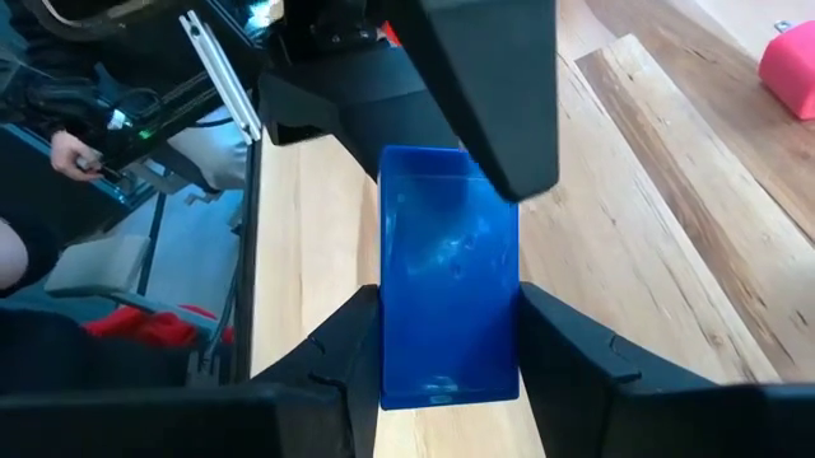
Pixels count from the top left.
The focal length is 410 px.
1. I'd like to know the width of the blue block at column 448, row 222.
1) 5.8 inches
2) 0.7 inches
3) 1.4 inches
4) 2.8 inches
3
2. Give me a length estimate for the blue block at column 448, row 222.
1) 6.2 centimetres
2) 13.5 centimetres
1
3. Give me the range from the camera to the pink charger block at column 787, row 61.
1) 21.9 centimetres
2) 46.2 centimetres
1
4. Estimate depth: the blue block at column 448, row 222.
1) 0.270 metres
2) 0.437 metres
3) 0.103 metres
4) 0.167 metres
3
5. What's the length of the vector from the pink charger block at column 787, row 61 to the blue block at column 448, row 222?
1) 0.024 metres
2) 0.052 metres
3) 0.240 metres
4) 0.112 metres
3
